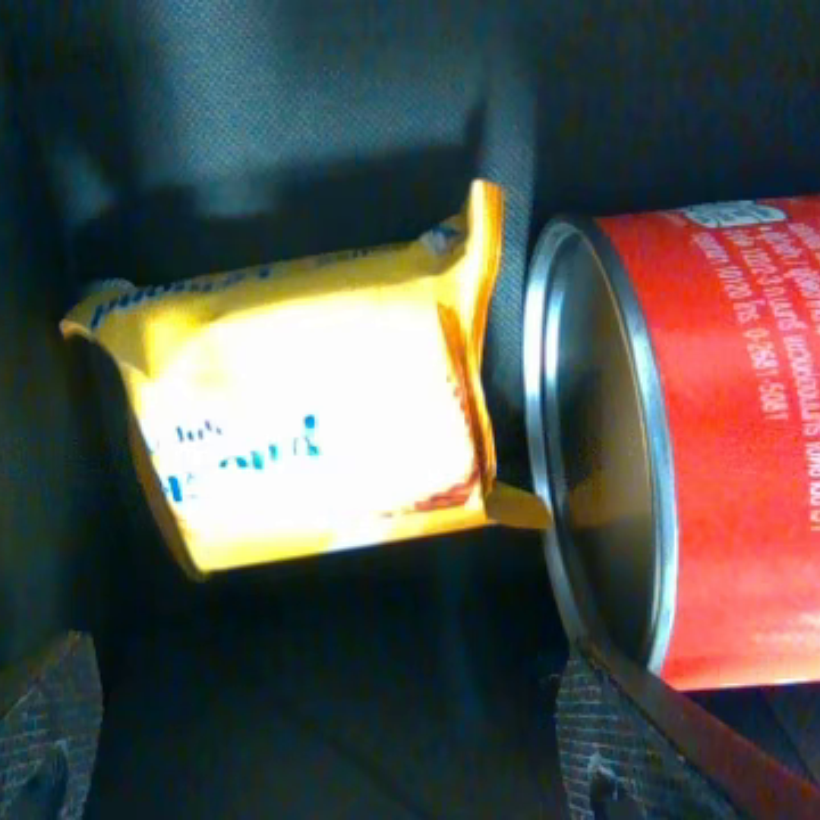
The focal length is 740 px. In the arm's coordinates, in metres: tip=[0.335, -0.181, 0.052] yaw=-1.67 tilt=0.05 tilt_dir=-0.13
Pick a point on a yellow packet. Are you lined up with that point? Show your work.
Yellow packet: at (301, 363)
Spot straight below the gripper: (320, 546)
Gap right in the picture ≈ -0.003 m
Gap up in the picture ≈ 0.031 m
Picture right, in the arm's axes = (cos(yaw), sin(yaw)) = (cos(-1.67), sin(-1.67)) = (-0.099, -0.995)
Picture up, in the arm's axes = (-sin(yaw), cos(yaw)) = (0.995, -0.099)
Move = gap right × picture right + gap up × picture up = -0.003 × (-0.099, -0.995) + 0.031 × (0.995, -0.099) = (0.031, 0.000) m
Target = tip + move = (0.335, -0.181) + (0.031, 0.000) = (0.366, -0.181) m
Length of the move = √(0.031² + 0.000²) = 0.031 m
Lined up (within 0.02 m)? 0.031 ≥ 0.02, so no
